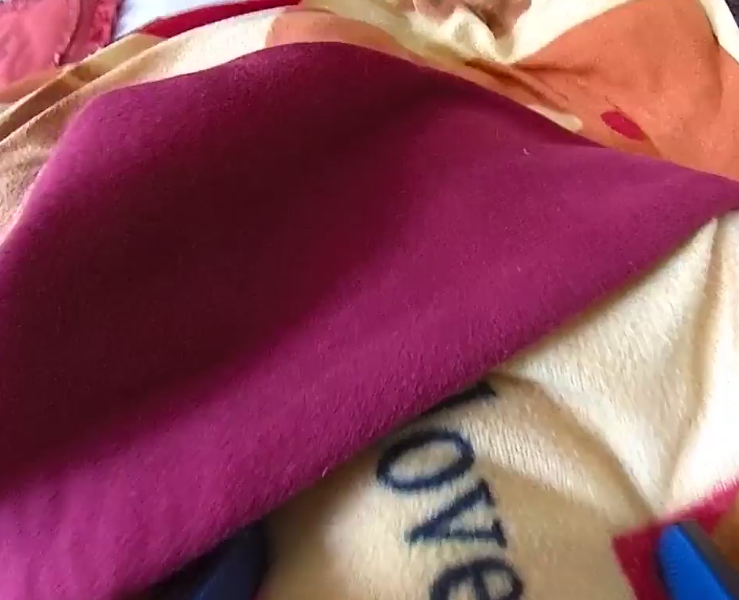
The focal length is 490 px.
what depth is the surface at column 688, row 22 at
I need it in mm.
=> 216 millimetres.
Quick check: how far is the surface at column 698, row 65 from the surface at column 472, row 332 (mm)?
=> Just about 259 millimetres.
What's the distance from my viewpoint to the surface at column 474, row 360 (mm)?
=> It's 83 millimetres away.
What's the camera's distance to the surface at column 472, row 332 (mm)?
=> I'd say 85 millimetres.
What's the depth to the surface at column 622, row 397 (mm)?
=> 81 millimetres or so.
